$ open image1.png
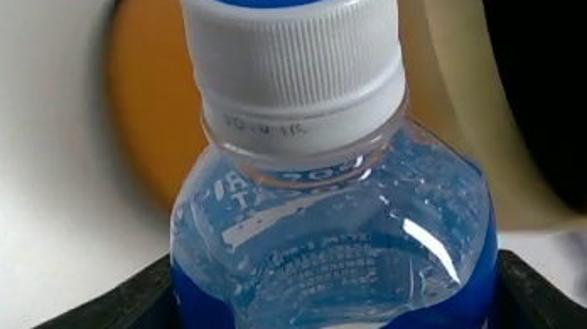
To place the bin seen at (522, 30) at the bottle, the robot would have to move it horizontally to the left in the image.
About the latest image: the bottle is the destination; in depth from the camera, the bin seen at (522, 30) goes closer
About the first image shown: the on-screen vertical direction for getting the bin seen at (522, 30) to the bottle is down
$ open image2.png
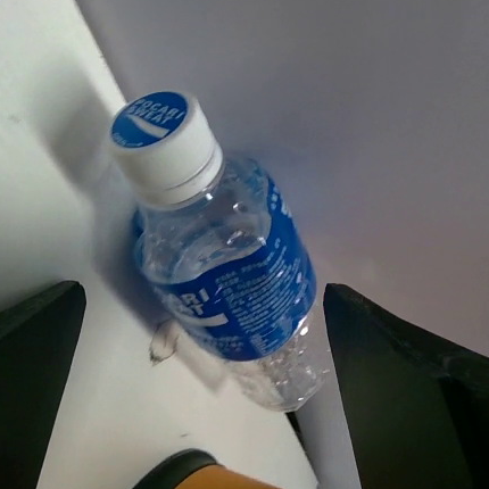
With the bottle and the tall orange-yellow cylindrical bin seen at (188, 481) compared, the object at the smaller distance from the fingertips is the bottle.
